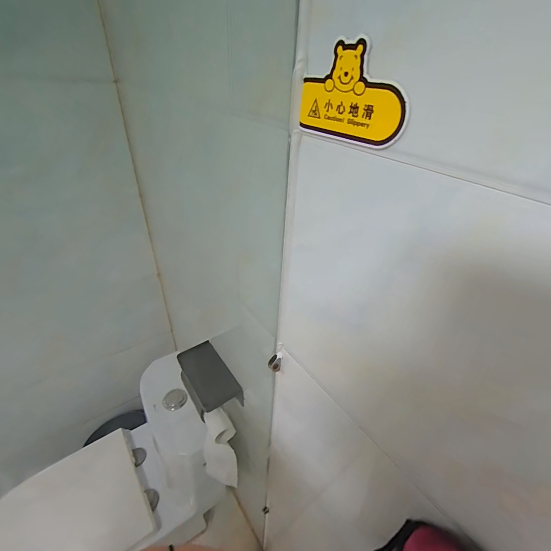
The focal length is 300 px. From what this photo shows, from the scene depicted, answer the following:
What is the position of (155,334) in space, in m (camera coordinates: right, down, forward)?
(-0.512, 0.251, 1.257)

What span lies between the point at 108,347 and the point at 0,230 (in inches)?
29.46

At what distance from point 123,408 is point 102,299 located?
0.620 metres

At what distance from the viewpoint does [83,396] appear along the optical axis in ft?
3.837

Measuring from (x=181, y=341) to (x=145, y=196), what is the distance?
27.28 inches

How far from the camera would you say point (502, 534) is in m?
0.239

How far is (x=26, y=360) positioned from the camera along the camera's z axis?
36.45 inches

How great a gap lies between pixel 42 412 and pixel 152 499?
531 millimetres

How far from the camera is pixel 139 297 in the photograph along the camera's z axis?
3.625 ft

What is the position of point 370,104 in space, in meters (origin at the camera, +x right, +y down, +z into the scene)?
(0.069, -0.123, 0.212)

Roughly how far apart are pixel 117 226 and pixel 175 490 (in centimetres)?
83.7

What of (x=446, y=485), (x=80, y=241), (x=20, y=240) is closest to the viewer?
(x=446, y=485)

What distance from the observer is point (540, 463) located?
20.0 centimetres

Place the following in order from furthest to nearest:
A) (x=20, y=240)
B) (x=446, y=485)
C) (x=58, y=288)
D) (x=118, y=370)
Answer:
(x=118, y=370)
(x=58, y=288)
(x=20, y=240)
(x=446, y=485)

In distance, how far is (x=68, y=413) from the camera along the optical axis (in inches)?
45.67

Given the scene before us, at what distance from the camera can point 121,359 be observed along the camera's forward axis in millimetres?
1212

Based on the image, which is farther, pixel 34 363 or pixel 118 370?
pixel 118 370

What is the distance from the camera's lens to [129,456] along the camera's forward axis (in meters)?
1.032

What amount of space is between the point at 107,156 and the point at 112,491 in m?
1.031

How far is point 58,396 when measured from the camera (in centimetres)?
110.2

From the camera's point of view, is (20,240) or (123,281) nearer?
(20,240)

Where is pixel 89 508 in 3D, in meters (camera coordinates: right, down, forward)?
(-0.586, 0.733, 0.930)

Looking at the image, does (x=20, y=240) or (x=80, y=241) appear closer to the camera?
(x=20, y=240)
